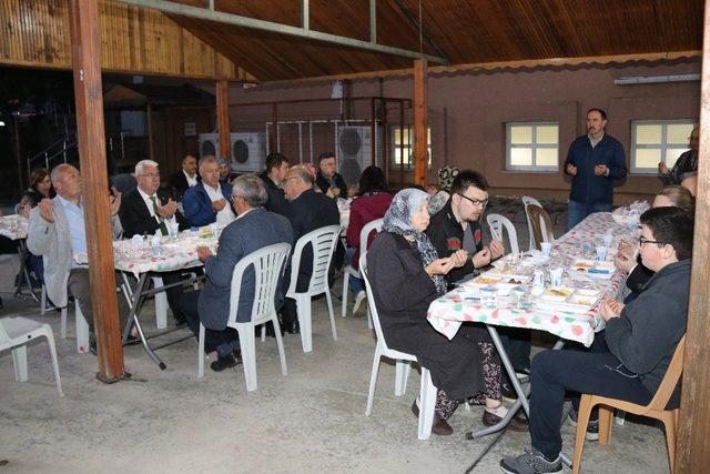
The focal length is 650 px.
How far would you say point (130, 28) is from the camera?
324 inches

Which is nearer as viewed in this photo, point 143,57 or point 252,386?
point 252,386

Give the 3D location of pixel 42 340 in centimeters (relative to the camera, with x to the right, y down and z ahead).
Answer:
(-252, 83, 524)

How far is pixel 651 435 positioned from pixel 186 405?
2.65 m

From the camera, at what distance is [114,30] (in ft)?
26.5

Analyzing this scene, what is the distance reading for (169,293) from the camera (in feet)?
18.6

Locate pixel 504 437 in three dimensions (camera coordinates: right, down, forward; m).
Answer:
(0.79, 1.07, 3.46)

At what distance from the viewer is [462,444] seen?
11.2ft

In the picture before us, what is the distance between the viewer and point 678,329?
2539 mm

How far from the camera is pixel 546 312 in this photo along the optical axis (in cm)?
290

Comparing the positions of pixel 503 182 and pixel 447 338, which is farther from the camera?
pixel 503 182

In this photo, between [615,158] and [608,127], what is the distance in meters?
4.09

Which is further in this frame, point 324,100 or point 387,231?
point 324,100

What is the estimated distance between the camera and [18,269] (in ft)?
26.4

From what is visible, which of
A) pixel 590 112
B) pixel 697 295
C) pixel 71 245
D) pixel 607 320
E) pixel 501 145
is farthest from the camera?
pixel 501 145

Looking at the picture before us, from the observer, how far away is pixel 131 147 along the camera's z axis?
59.3ft

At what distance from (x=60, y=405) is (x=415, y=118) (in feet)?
17.8

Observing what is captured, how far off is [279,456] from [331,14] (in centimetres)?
619

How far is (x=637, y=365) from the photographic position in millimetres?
2619

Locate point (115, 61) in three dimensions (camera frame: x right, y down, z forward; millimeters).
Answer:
(-2969, -2177, 8078)

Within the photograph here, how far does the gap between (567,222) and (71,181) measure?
506 centimetres

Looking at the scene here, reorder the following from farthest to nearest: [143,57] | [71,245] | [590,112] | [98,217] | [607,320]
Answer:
[143,57]
[590,112]
[71,245]
[98,217]
[607,320]

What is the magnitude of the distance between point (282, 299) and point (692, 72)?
7.91 metres
